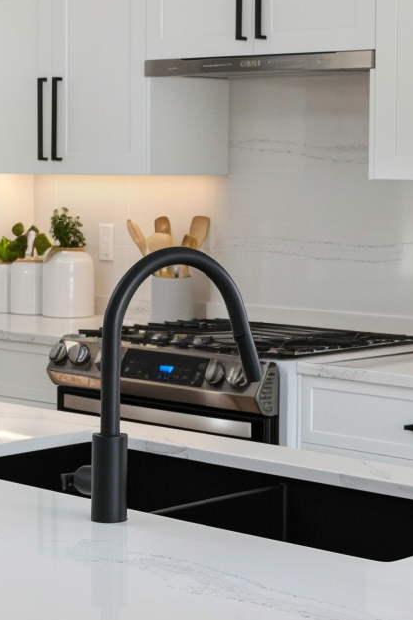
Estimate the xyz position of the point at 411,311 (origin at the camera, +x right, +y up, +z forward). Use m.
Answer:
(0.59, -0.01, 4.09)

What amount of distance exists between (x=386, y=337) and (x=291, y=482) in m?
1.59

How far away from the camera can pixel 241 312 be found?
186 centimetres

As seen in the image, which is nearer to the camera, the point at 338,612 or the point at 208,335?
the point at 338,612

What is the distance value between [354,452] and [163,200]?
1538mm

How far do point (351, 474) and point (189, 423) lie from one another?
152 centimetres

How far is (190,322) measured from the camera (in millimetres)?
4334

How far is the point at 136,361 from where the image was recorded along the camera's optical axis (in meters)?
3.84

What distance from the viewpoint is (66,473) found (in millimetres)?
2569

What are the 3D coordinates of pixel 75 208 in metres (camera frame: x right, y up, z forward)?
(-0.46, 0.36, 4.97)

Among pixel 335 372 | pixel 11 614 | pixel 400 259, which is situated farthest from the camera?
pixel 400 259

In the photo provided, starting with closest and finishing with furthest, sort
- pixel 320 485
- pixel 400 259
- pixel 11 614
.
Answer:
pixel 11 614, pixel 320 485, pixel 400 259

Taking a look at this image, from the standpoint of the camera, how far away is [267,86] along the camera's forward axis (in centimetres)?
439

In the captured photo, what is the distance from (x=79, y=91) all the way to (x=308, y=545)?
2.41 m

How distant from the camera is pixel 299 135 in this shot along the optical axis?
433cm

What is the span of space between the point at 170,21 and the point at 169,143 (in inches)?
15.2

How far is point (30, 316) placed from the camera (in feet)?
15.2

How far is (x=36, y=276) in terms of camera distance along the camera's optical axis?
4653 mm

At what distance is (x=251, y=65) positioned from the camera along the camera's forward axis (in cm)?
392

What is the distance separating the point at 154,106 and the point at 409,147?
0.97 meters

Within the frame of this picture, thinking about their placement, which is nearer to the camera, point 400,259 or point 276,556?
point 276,556

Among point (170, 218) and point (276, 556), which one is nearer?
point (276, 556)

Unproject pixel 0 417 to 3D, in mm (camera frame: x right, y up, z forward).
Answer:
(-403, -210, 2782)
